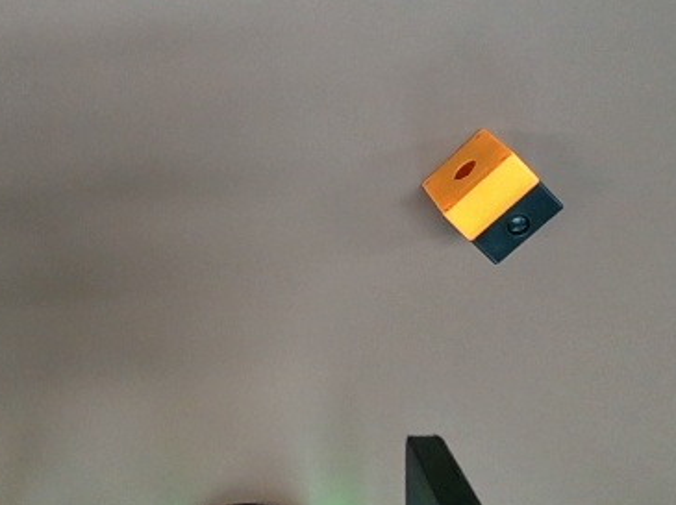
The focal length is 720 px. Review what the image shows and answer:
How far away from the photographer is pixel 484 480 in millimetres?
801

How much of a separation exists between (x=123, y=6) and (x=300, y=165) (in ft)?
0.657

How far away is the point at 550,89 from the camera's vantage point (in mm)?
624

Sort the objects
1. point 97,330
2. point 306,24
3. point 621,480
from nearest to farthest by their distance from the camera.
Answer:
point 306,24
point 97,330
point 621,480

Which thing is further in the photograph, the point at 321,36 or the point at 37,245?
the point at 37,245

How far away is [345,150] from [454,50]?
0.402ft

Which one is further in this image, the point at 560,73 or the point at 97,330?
the point at 97,330

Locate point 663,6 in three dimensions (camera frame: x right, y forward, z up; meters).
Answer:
(0.265, 0.606, 0.203)

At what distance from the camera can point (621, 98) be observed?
63.6 cm

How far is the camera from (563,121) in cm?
63.8

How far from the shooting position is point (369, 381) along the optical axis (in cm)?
72.9

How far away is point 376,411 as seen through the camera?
74.6 centimetres

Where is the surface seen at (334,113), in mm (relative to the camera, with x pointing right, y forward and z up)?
(-4, 607, 119)

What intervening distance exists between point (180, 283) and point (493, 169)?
0.963 ft

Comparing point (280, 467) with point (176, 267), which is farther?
point (280, 467)

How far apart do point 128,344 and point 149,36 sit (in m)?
0.294

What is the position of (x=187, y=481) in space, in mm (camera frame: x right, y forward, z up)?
(-158, 755, -239)

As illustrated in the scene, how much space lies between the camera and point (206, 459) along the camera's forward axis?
0.746 metres

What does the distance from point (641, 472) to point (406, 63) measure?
0.517m

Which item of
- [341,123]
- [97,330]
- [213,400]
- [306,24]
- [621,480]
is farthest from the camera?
[621,480]

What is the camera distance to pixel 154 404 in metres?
0.708

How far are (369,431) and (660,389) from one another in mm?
294

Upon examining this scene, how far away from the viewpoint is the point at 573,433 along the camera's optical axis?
0.788 m
